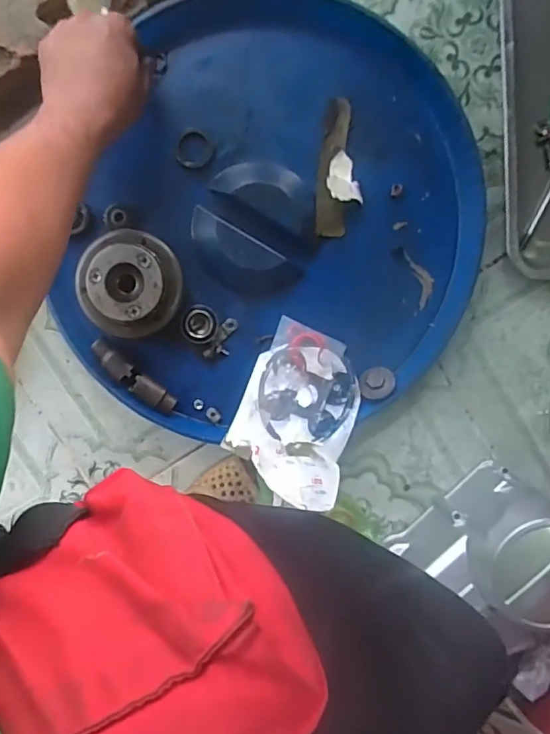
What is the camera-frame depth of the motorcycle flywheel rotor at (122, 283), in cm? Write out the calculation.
Edge pixels: (128, 228), (128, 339)
Actual span parallel to the image plane ~ 11.2 cm
Span in pixels = 339 - 228 = 111 px
Focal length ~ 520 px
Depth = focal length * actual span / span in pixels = 520 * 11.2 / 111 = 52.5 cm
